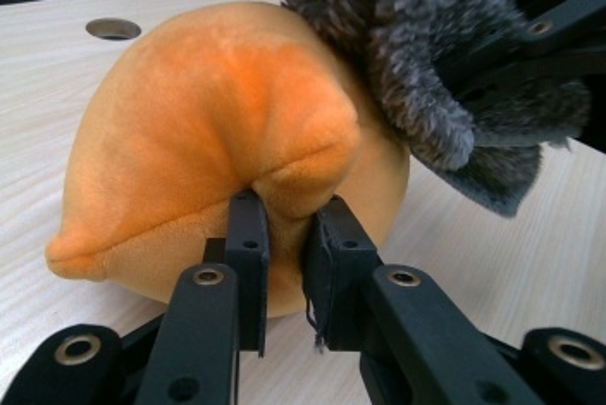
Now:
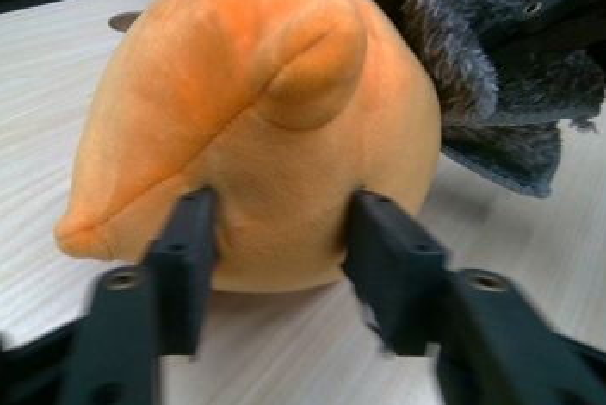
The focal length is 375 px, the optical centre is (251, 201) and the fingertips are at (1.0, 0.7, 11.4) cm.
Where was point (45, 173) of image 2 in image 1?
[17, 176]
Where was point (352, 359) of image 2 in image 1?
[309, 364]
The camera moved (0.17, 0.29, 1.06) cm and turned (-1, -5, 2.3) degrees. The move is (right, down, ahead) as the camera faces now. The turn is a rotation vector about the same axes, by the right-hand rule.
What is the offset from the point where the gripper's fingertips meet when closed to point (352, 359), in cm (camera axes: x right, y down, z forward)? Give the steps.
Match in image 1: (309, 364)
Lens distortion: small
With the camera's turn undone = (309, 364) rotated by (1, 5, -2.3) degrees = (349, 356)
Shift in x = 349 - 352 = -3 px, too small to triangulate
Estimated depth ≈ 15.1 cm
Right of the camera = (x - centre x) · depth / focal length = (352 - 251) · 15.1 / 375 = 4.1 cm
Down from the camera = (y - centre y) · depth / focal length = (359 - 201) · 15.1 / 375 = 6.4 cm
From the fingertips = (right, down, depth) - fingertips = (4.1, 6.4, 15.1) - (1.0, 0.7, 11.4) = (3.1, 5.7, 3.7) cm
Would closing now pinch that exact spot? no
